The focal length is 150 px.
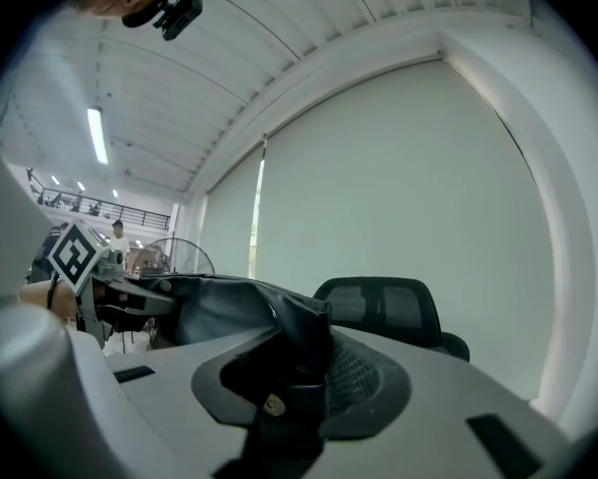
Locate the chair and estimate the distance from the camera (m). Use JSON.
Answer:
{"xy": [391, 298], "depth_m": 0.378}

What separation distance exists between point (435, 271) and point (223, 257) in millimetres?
1895

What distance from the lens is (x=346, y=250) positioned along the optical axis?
0.776 meters

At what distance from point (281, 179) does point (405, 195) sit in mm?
953

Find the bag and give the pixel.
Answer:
[219,298]

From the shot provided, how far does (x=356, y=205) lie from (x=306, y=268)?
1.529 feet

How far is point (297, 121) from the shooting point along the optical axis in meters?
1.318

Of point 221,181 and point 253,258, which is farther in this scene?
point 221,181

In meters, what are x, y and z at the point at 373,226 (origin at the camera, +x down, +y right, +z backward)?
(-0.065, 0.364, -0.710)

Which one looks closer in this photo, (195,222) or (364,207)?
(364,207)

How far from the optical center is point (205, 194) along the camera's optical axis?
9.109 feet

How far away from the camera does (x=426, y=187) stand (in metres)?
0.570

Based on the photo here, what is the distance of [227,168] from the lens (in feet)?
7.078

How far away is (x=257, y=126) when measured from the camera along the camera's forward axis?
1.537 m

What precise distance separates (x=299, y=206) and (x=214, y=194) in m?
2.139

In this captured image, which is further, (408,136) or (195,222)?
(195,222)

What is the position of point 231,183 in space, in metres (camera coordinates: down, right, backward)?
(-0.783, -0.938, -2.006)

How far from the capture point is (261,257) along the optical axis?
123.2cm

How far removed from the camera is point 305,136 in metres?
1.194
